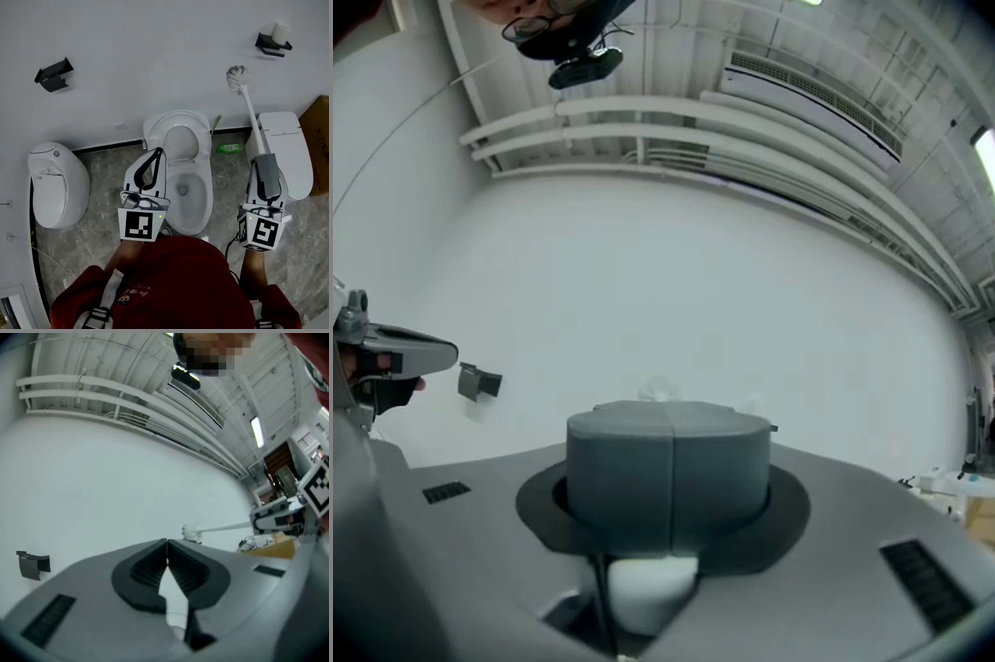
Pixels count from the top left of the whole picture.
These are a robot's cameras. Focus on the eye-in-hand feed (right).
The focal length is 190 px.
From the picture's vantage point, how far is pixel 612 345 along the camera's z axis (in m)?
0.76

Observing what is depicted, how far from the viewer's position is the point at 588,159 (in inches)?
44.37

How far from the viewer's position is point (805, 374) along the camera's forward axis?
76.8 cm

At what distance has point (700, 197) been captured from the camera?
3.451 ft

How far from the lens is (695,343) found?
78.2 cm

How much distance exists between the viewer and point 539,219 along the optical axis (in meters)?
0.94

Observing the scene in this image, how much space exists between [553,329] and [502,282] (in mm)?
431

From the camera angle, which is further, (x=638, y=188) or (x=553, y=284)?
(x=638, y=188)

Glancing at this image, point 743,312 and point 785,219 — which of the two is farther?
point 785,219

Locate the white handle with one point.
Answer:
[649, 589]

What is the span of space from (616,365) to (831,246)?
1523mm

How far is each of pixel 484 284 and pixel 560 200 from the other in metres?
0.68

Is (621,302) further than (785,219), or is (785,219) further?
(785,219)

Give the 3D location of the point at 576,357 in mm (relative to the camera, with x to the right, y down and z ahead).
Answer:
(-345, 106, 733)

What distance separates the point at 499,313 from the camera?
760 mm

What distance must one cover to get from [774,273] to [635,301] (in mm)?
719

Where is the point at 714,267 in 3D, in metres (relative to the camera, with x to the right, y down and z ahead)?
(0.246, -0.308, 0.899)

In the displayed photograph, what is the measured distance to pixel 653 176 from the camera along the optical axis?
109.5cm
